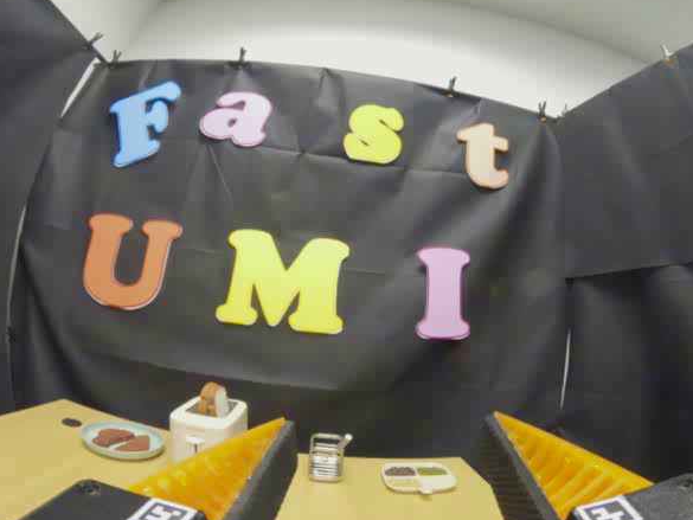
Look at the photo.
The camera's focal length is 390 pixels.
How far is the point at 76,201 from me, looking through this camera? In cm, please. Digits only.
111.9
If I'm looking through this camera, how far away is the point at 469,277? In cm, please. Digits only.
111.4
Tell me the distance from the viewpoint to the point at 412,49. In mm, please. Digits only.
1524
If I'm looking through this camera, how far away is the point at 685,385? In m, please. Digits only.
0.619
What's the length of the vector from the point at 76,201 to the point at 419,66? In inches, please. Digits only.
58.8
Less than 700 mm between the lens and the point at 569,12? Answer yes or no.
no
